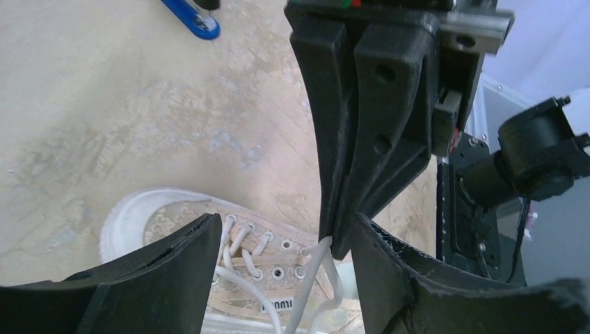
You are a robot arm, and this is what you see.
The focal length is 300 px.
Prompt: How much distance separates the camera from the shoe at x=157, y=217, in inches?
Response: The depth is 8.5 inches.

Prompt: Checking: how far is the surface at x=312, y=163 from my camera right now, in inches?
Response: I'd estimate 13.7 inches.

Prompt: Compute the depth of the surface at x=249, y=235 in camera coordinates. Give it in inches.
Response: Its depth is about 9.1 inches.

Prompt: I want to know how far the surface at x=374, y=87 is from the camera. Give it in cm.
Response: It's roughly 10.5 centimeters from the lens.

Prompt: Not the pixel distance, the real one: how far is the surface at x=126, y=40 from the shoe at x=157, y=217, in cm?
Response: I get 23.5 centimeters.

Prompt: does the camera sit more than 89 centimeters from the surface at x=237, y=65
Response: No.

